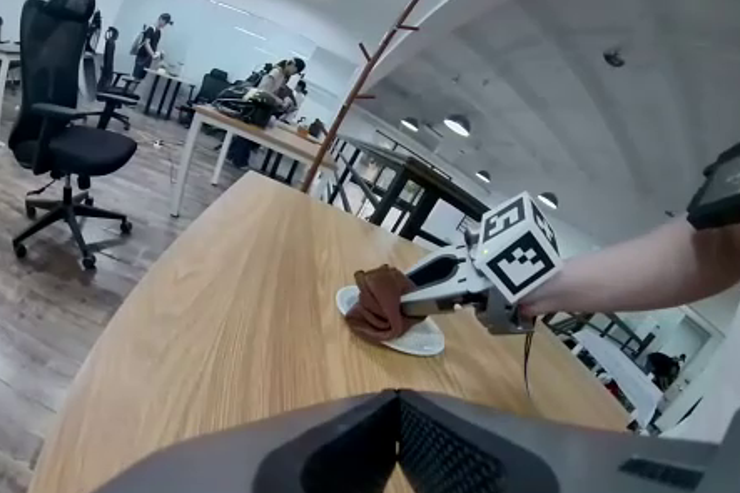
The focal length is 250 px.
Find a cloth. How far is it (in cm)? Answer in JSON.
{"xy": [376, 303], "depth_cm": 27.6}
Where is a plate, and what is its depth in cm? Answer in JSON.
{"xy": [428, 338], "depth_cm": 36.7}
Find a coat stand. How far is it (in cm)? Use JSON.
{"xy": [371, 62], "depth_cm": 94.5}
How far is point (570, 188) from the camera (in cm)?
524.2
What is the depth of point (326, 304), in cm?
32.8
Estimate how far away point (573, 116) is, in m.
3.351
